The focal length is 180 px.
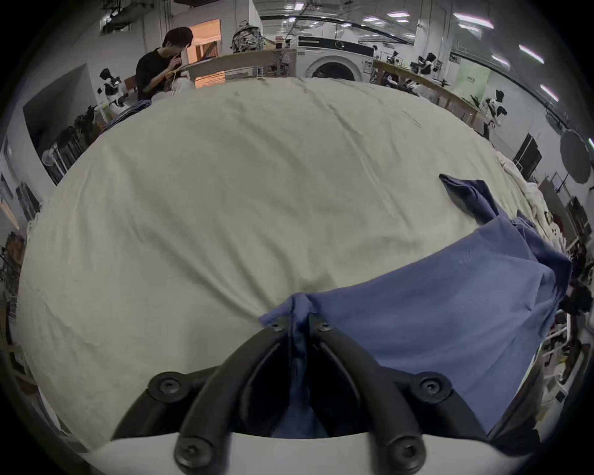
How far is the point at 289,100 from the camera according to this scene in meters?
0.302

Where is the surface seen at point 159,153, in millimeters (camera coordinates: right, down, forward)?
(-202, -125, 188)

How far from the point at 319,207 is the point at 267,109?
0.246m

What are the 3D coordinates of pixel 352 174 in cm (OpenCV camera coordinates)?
(5.8, -6.7, 17.3)

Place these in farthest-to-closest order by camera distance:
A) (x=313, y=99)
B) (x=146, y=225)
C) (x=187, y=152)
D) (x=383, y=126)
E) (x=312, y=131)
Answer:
(x=313, y=99)
(x=383, y=126)
(x=312, y=131)
(x=187, y=152)
(x=146, y=225)

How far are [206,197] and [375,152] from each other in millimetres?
209

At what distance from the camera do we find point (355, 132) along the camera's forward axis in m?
0.228

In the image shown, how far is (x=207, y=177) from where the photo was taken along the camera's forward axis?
159mm

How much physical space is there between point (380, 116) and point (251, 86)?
0.402 meters

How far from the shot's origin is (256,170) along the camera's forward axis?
0.167 m

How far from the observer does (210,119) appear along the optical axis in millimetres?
244

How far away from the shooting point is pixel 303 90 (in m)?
0.363

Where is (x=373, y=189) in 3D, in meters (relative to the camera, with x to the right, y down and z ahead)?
(0.078, -0.050, 0.167)

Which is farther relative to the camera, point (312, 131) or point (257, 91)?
point (257, 91)

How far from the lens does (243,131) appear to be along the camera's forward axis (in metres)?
0.211

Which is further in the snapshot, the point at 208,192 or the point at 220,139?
the point at 220,139

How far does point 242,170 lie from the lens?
166 mm

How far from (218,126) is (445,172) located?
366 mm

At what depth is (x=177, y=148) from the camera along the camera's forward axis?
191 mm

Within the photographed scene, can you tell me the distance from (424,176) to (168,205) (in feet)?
0.992

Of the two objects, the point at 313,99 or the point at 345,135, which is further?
the point at 313,99

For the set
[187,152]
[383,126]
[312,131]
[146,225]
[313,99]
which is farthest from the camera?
[313,99]

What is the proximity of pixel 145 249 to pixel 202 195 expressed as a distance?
0.073 m
